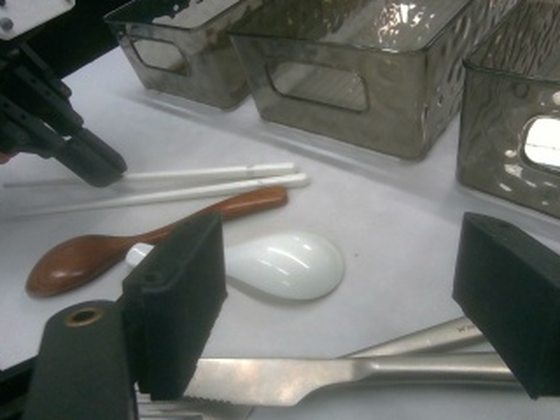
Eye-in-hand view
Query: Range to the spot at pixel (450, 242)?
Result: Approximately 19.9 cm.
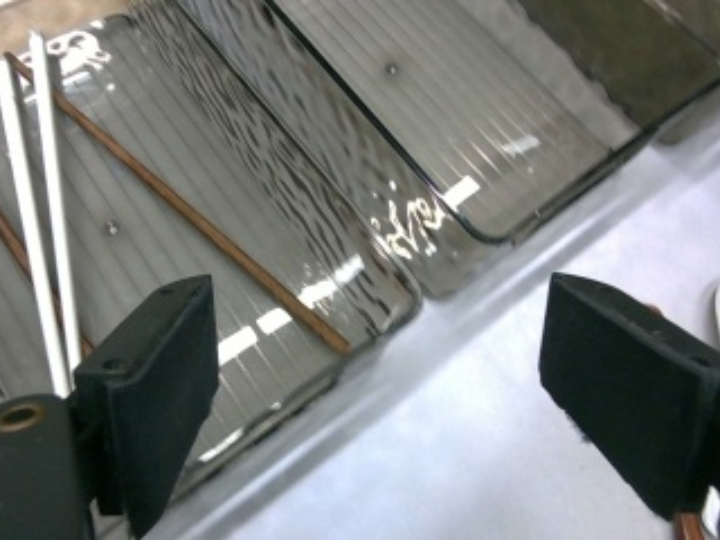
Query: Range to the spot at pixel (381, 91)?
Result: Approximately 28.9 cm.
